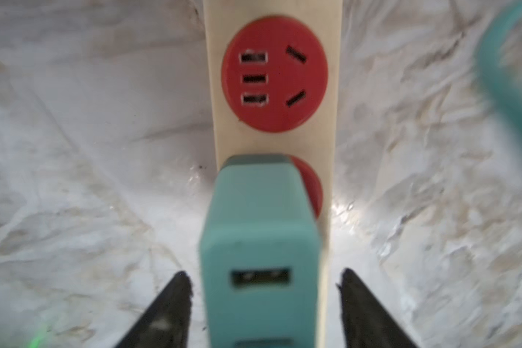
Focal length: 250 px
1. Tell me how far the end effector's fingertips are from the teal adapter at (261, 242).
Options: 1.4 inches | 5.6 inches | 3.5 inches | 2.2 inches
2.2 inches
